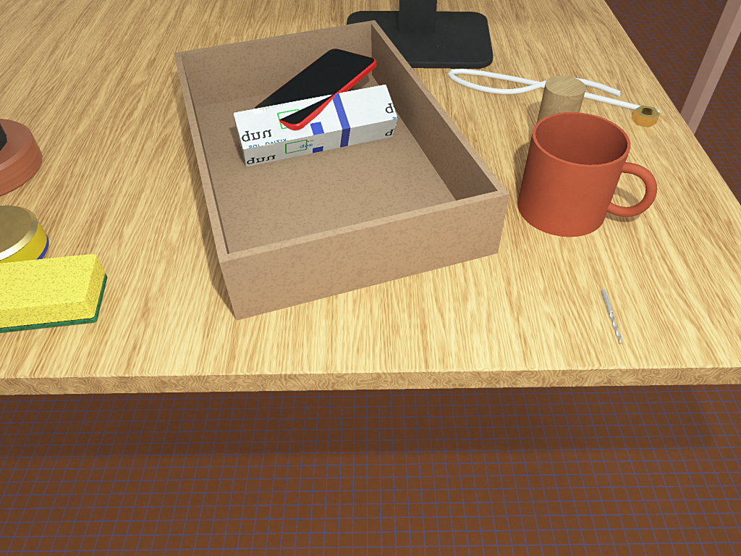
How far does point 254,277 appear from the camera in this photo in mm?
499

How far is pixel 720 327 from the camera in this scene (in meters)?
0.515

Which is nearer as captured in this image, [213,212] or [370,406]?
[213,212]

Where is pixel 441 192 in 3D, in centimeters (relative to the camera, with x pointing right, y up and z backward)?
(7.8, 9.4, -64.3)

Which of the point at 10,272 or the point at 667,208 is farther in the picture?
the point at 667,208

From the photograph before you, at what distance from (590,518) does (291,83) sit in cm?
109.5

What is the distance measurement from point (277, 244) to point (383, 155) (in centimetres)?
25.2

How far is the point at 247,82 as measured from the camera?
0.770 metres

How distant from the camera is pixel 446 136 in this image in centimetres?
61.4

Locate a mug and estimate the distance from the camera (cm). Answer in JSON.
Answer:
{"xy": [577, 187], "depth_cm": 55.0}

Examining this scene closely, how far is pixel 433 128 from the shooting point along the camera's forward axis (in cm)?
64.4

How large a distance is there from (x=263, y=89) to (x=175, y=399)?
96.2 cm

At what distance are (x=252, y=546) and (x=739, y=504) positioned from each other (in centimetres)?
105.5

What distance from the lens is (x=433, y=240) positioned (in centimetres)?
53.8

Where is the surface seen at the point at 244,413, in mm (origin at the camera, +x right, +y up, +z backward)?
(-311, -336, -1454)

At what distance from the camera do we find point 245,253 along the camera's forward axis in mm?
482

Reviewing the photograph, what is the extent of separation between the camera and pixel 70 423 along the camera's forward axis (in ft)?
4.739

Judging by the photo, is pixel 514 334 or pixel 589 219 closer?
pixel 514 334
